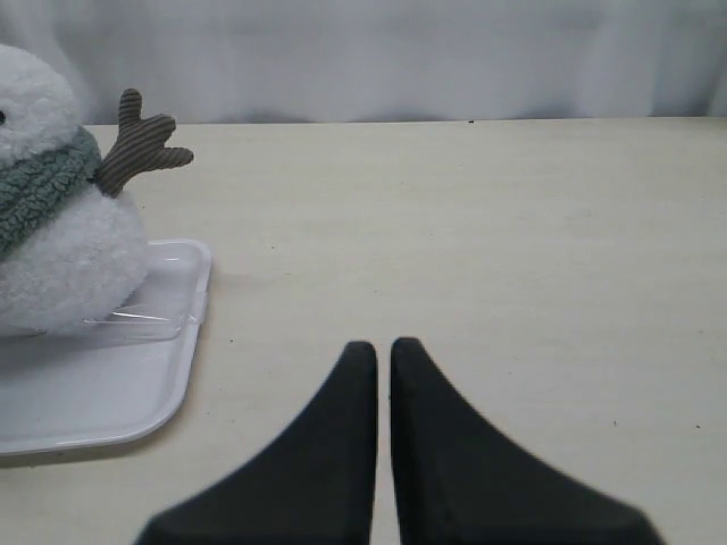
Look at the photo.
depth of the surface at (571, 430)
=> 32.5 cm
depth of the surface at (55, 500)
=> 29.2 cm
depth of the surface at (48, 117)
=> 33.2 cm
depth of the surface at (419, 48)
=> 67.3 cm
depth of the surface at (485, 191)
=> 56.3 cm
